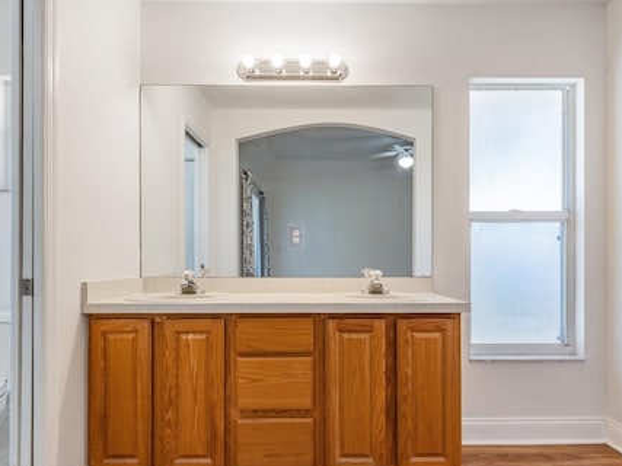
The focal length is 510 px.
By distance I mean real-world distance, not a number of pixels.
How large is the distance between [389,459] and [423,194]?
1.35 m

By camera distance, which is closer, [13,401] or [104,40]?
[13,401]

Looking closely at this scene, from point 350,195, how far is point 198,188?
31.6 inches

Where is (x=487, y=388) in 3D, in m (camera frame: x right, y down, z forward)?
(0.95, 0.84, 2.70)

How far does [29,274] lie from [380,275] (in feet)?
5.20

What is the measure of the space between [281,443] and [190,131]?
1.65 metres

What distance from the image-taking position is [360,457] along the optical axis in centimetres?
206

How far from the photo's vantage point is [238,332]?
2.11 metres

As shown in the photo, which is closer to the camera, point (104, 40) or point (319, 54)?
point (104, 40)

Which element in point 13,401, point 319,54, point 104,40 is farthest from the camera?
point 319,54

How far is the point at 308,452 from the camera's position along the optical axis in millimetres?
2067

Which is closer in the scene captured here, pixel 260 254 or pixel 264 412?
pixel 264 412

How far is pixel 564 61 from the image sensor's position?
9.15 feet

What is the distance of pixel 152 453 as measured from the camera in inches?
81.8

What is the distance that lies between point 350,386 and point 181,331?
730 millimetres

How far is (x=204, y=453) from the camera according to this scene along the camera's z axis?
207cm

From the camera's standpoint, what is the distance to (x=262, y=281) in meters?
2.73

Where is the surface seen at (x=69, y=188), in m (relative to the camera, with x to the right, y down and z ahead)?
(-0.91, -0.16, 1.98)

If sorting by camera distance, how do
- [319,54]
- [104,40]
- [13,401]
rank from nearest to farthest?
[13,401] < [104,40] < [319,54]

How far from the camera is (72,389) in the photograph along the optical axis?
199 cm

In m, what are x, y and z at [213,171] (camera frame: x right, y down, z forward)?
(-0.52, -0.32, 2.76)

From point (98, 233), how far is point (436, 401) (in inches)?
62.3

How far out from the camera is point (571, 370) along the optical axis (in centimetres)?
271
